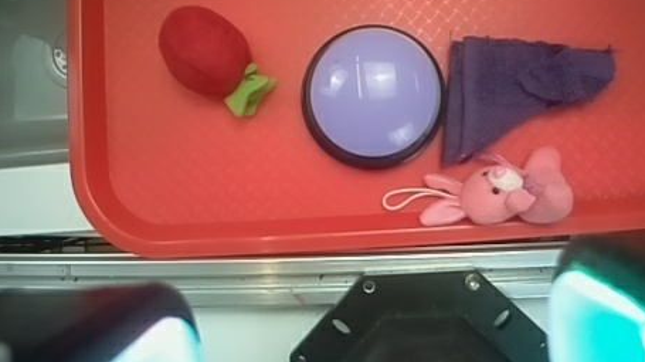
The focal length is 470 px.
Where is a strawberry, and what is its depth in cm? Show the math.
Pixel: (203, 53)
Endpoints: (163, 21), (263, 96)
Apparent size = √((263 − 163)² + (96 − 21)²) = 125 px
Physical size ≈ 6.9 cm
Depth = focal length × physical size ÷ apparent size = 470 × 6.9 ÷ 125 = 25.9 cm
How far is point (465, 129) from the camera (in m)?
0.284
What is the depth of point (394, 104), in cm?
26.4
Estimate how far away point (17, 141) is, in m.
0.298
